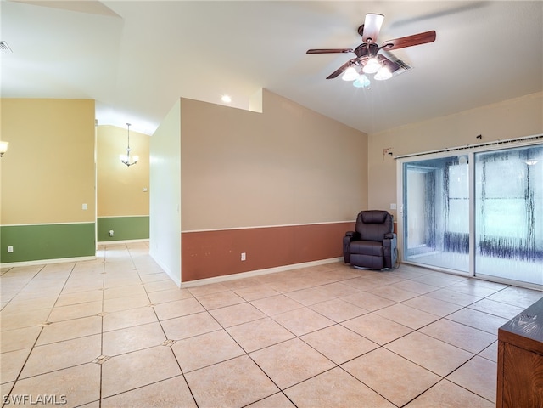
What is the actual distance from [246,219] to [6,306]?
3184 millimetres

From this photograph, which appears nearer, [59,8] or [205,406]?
[205,406]

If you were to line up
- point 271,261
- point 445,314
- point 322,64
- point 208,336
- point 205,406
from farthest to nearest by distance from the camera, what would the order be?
point 271,261, point 322,64, point 445,314, point 208,336, point 205,406

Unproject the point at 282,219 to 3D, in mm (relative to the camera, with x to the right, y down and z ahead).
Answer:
(190, 281, 4859)

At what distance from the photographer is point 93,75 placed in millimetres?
4582

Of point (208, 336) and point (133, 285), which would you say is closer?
point (208, 336)

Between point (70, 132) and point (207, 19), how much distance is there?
442 cm

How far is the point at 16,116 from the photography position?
520cm

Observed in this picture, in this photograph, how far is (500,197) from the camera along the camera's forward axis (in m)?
4.21

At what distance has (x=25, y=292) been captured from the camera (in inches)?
148

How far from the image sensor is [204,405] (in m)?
1.68

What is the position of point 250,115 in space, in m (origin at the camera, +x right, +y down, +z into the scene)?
(-0.34, -1.47, 4.49)

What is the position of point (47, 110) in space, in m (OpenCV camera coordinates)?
(-4.49, -1.87, 5.45)

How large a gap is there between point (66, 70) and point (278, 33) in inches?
139

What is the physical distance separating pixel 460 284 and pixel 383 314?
1974mm

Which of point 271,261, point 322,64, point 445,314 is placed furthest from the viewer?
point 271,261

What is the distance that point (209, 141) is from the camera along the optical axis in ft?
13.5

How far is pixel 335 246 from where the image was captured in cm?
559

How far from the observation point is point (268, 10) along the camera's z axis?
2.81 meters

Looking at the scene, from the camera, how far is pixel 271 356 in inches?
87.0

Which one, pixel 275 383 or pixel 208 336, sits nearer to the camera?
pixel 275 383

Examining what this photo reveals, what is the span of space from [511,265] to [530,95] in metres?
2.46

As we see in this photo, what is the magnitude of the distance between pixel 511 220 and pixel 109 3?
5.97 meters
